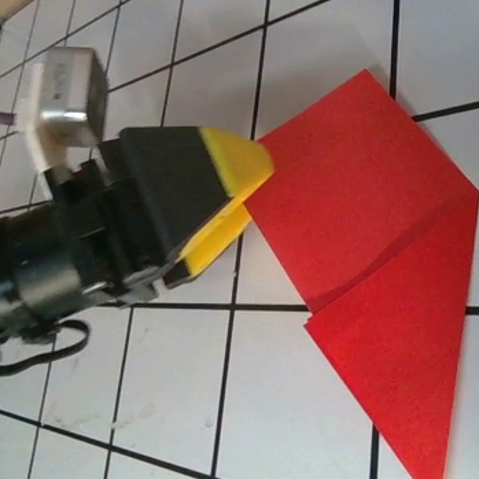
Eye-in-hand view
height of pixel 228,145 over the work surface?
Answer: 0.090 m
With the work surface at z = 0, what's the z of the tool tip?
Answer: 0.172 m
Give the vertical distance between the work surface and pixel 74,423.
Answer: 0.000 m
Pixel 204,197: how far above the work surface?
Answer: 0.097 m
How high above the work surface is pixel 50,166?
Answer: 0.140 m
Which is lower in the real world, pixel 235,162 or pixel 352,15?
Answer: pixel 352,15
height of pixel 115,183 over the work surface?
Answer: 0.122 m
